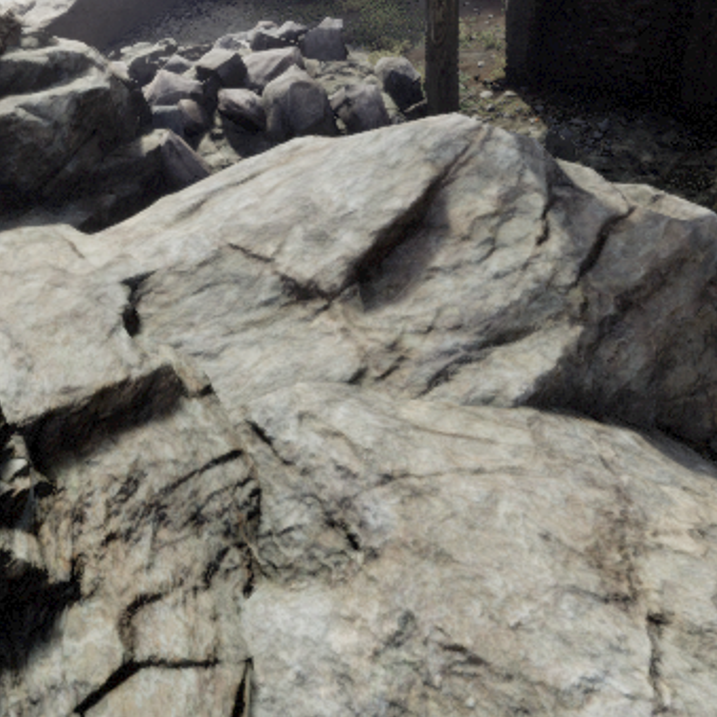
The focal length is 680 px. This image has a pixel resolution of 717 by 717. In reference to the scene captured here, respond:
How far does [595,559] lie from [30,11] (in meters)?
14.5

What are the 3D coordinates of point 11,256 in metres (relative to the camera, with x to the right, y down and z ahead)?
(-3.53, -1.03, 6.38)

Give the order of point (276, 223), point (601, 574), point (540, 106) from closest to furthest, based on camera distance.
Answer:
point (601, 574) → point (276, 223) → point (540, 106)

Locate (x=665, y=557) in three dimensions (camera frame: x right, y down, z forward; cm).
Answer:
(187, 119, 484)

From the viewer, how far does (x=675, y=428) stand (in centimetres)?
677

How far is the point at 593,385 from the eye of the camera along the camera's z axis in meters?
6.47

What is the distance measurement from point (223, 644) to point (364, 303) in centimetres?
317

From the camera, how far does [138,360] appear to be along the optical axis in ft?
17.6

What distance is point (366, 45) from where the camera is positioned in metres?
12.1

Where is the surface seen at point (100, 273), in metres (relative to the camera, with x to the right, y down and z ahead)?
(-2.53, -0.83, 6.28)

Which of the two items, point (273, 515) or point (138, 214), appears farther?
point (138, 214)

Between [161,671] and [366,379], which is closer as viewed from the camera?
[161,671]

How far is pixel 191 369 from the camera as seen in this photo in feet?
19.2

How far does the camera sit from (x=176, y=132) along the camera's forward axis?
32.0ft

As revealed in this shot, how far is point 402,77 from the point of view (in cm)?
1036

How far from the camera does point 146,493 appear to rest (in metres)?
4.80

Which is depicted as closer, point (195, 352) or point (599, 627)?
point (599, 627)

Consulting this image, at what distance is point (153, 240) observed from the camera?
6.85 m

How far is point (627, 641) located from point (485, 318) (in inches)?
111

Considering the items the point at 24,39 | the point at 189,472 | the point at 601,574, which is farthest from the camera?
the point at 24,39

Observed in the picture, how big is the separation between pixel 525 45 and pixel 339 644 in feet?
30.0

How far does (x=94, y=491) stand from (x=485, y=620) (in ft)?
8.52

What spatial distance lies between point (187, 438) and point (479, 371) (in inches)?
98.9
